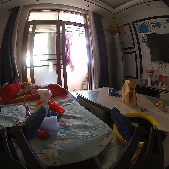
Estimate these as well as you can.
The z-distance from the camera to the red quilt seen at (20,91) is 60.8 cm.
The z-distance from the camera to the bin seen at (144,115) is 37.4 cm.
The z-distance from the camera to the spot at (24,105) is 44.4 cm.
The z-distance from the camera to the low table seen at (105,102) is 84.9 cm.
The z-distance from the camera to the brown pouch seen at (129,96) is 67.6 cm.
The z-distance from the camera to the blue packet seen at (113,92) is 108.3 cm.
